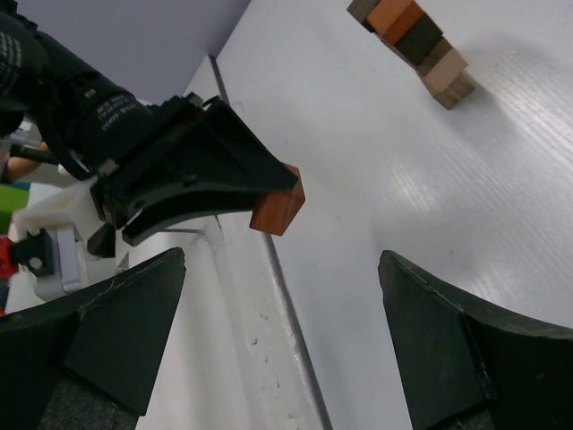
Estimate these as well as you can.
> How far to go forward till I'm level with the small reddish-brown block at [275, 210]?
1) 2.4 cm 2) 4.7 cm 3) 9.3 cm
3)
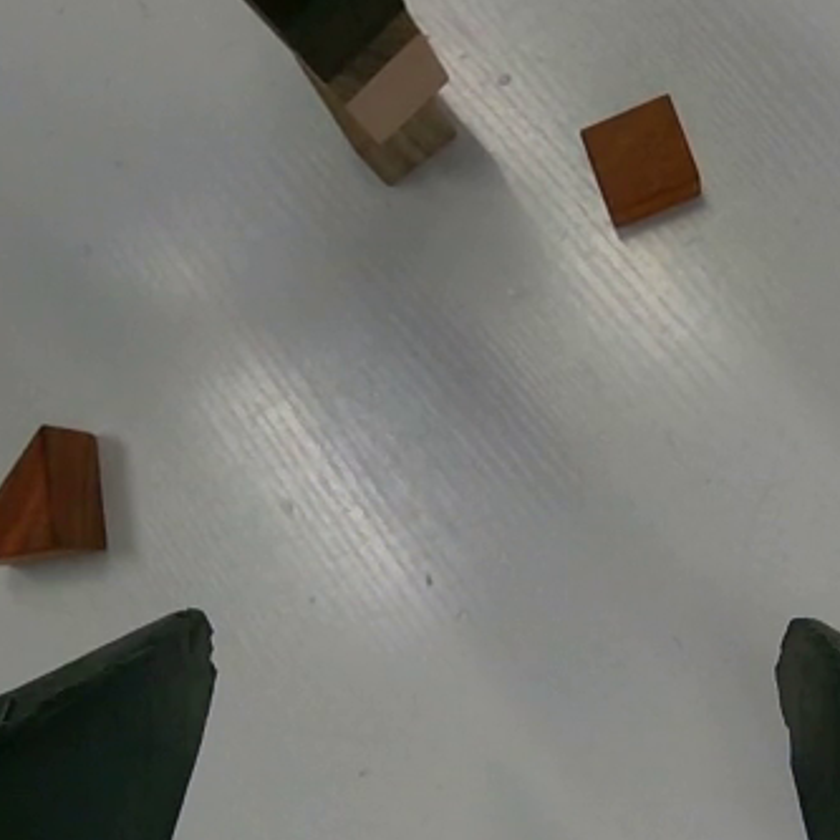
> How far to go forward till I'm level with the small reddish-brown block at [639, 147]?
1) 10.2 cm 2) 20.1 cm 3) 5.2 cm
2)
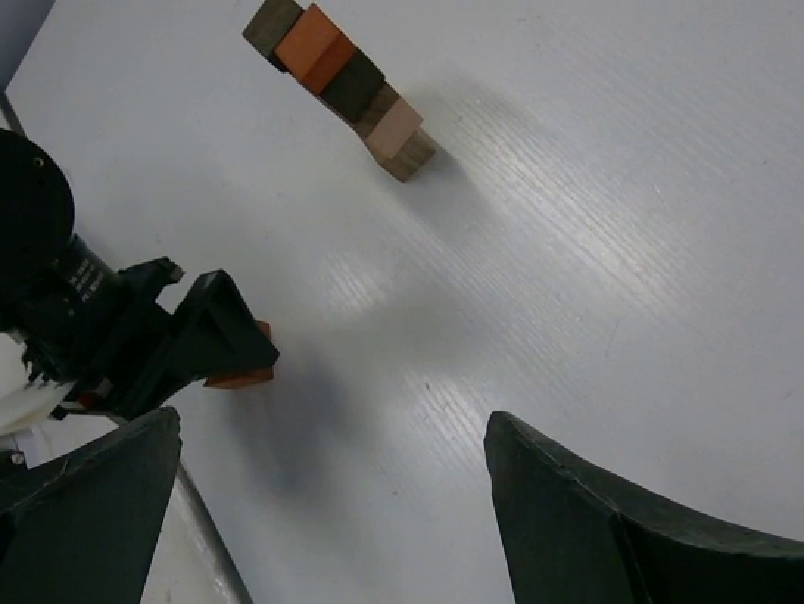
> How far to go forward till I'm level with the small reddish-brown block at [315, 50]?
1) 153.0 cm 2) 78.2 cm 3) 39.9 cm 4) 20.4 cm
4)
